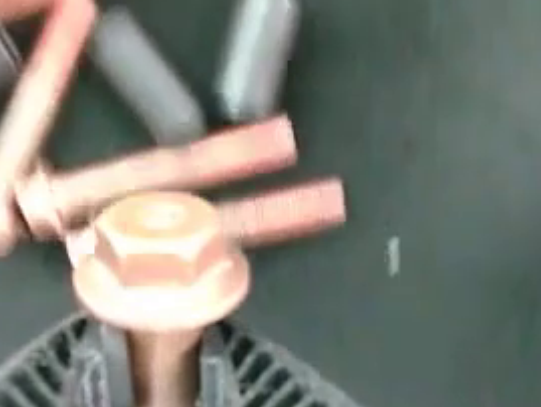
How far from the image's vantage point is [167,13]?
243mm

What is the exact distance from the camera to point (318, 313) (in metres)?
0.24

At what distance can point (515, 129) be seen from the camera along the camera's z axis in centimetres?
23.8

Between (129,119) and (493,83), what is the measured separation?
0.318 feet

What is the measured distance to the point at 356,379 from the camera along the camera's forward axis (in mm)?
244

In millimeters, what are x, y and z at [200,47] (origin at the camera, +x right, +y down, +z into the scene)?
(-19, -42, 243)

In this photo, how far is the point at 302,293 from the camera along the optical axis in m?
0.24

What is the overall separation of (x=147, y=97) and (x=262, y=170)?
0.04 m

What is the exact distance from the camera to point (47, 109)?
9.28 inches

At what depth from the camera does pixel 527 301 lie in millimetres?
240

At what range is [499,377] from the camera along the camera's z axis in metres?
0.24

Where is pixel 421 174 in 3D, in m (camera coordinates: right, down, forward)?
(0.040, -0.008, 0.241)

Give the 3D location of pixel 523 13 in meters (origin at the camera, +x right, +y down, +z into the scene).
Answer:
(0.065, -0.049, 0.237)

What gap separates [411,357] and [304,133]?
66 mm

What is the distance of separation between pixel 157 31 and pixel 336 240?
74 mm

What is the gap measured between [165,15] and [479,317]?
0.12 meters

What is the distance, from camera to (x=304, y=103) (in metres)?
0.24
